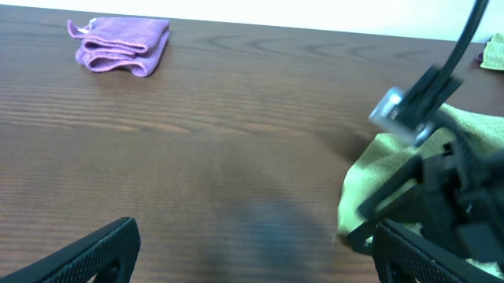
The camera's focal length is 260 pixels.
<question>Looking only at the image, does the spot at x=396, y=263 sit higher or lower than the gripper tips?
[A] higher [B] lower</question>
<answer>B</answer>
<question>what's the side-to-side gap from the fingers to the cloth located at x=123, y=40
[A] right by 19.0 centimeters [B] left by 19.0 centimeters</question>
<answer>B</answer>
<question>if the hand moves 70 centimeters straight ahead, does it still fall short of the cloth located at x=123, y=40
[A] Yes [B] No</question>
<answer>B</answer>
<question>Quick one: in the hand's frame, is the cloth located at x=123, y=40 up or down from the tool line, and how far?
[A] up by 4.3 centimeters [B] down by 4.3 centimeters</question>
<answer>A</answer>
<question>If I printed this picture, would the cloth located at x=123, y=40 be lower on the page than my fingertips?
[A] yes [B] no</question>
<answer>B</answer>
